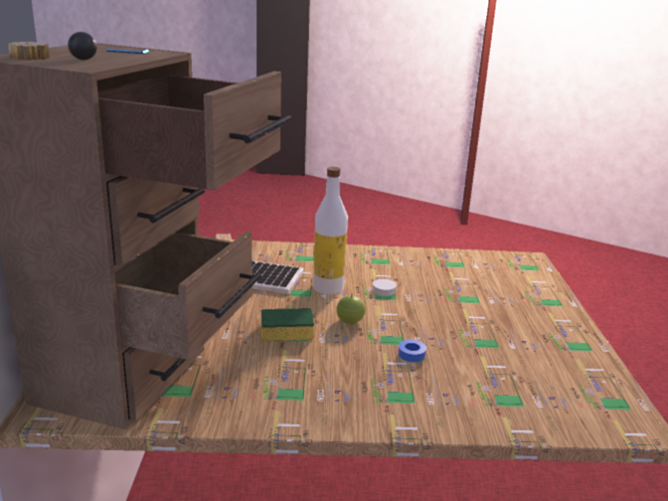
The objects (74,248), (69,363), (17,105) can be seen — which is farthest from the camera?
(69,363)

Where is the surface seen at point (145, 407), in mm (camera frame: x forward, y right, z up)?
(1150, -320, -266)

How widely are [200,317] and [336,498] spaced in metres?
1.080

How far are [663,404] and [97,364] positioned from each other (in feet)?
6.877

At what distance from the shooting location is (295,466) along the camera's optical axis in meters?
2.038

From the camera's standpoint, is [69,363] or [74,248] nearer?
[74,248]

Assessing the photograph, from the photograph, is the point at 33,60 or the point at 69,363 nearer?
the point at 33,60

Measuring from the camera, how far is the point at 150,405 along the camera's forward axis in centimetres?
116.5

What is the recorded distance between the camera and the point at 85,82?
0.900 metres

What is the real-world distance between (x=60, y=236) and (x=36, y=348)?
8.85 inches

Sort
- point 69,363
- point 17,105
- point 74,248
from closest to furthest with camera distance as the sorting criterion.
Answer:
point 17,105 < point 74,248 < point 69,363

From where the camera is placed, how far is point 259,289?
1.605 m

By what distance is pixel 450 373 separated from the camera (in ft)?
4.308

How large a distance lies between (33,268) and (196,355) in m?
0.364

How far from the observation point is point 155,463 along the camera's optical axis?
6.660ft

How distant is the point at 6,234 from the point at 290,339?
584 mm

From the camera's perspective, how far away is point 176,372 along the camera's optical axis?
1.236 meters

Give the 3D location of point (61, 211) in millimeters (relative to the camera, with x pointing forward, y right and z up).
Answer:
(994, -398, 57)

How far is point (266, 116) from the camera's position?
1046 mm

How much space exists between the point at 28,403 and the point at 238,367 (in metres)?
0.367

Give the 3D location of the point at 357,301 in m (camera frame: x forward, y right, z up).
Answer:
(1.455, 0.051, -0.112)

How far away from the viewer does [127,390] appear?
1.109 meters
